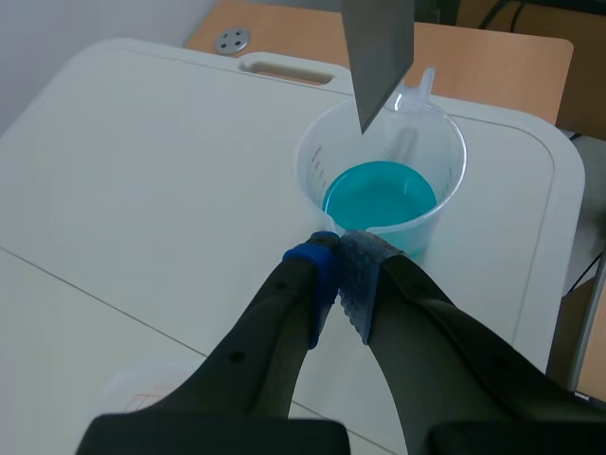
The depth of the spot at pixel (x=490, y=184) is 27.8 centimetres.
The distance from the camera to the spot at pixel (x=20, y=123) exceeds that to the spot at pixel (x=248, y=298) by 14.2 centimetres.
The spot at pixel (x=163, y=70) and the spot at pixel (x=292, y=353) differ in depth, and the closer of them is the spot at pixel (x=292, y=353).
